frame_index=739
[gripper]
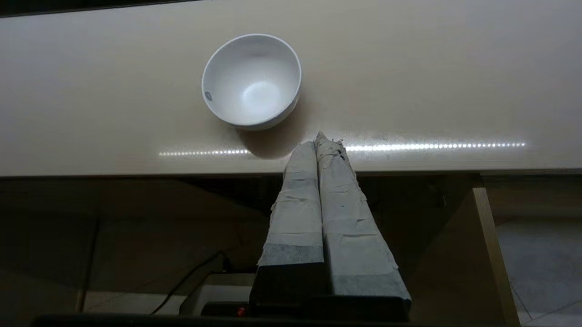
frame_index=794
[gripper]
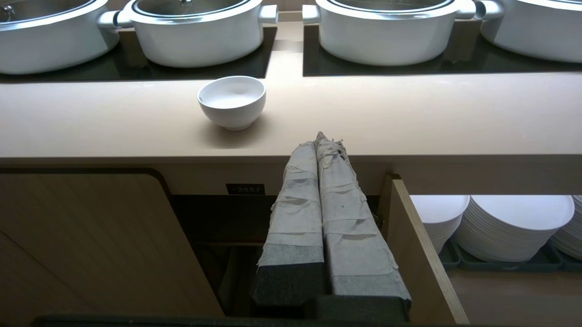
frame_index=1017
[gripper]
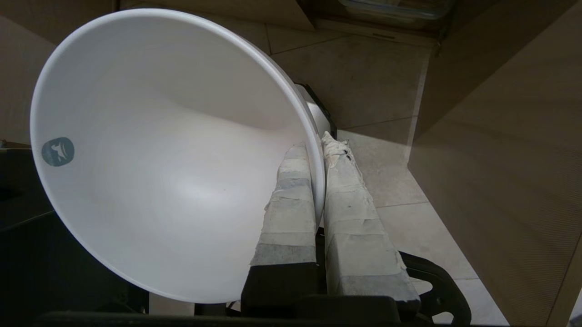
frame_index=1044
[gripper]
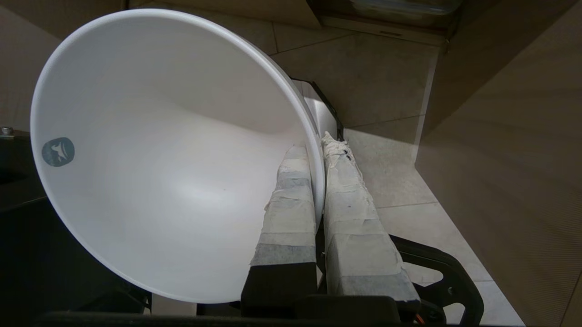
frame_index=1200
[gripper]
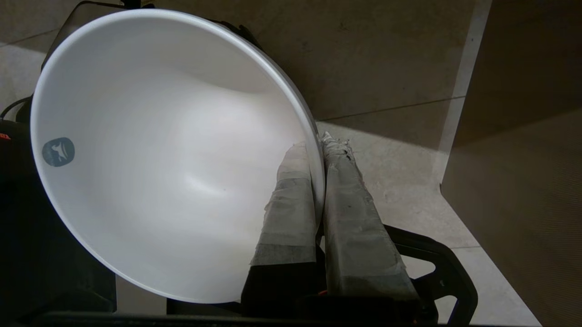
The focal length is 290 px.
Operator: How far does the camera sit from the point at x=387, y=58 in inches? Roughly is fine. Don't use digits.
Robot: twenty-three inches
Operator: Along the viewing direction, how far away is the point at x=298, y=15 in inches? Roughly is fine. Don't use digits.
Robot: twenty-three inches
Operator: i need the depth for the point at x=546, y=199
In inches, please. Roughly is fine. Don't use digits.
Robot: eleven inches
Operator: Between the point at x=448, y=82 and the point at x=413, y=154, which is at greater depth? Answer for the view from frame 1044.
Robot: the point at x=413, y=154
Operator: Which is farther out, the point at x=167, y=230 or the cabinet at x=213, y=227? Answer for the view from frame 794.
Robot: the cabinet at x=213, y=227
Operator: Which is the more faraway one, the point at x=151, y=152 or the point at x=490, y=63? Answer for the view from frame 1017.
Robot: the point at x=490, y=63
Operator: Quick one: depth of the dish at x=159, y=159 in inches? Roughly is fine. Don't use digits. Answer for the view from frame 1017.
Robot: eight inches
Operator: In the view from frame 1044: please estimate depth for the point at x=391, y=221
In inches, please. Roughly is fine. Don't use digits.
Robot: forty-six inches
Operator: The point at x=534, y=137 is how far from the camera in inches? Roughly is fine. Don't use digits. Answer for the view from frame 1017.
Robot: thirteen inches
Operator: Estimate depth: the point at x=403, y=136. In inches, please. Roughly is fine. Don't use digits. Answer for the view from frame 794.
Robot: nineteen inches
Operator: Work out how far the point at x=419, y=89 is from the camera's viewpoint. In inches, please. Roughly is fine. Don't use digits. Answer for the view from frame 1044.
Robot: forty-one inches
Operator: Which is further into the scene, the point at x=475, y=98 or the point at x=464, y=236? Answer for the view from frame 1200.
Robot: the point at x=464, y=236
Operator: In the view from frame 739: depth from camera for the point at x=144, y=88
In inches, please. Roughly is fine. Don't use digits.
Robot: sixteen inches
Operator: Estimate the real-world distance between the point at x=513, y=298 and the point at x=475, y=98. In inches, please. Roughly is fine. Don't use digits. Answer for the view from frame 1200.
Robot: nineteen inches
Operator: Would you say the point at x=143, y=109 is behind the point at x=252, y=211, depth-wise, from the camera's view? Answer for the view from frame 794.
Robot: no
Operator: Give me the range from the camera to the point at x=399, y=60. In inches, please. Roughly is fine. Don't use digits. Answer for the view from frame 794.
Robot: twenty-five inches
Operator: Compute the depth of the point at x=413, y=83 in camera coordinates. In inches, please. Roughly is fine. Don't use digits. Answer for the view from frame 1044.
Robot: forty-one inches
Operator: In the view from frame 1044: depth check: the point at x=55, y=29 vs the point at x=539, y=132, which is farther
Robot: the point at x=55, y=29
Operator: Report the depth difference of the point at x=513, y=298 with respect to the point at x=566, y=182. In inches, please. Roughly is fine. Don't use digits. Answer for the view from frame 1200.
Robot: fifteen inches
